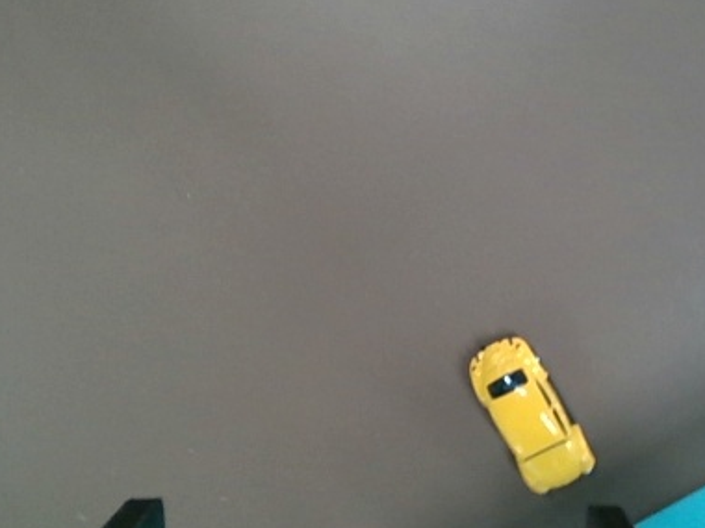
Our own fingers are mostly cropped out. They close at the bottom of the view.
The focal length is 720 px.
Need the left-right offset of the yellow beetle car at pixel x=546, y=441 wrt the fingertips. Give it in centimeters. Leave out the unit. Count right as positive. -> 8.7
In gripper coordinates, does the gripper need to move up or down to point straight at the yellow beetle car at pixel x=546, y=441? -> down
